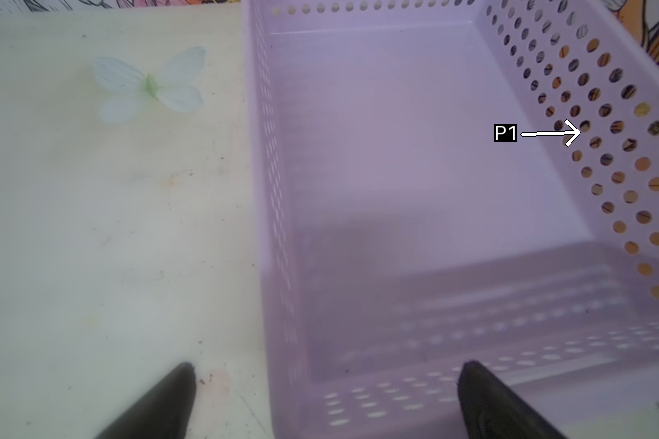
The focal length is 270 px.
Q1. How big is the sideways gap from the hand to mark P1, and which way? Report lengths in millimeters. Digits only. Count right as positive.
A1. +202

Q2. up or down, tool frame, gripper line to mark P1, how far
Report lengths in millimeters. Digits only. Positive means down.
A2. -49

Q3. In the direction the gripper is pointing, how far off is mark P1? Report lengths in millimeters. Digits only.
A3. 160

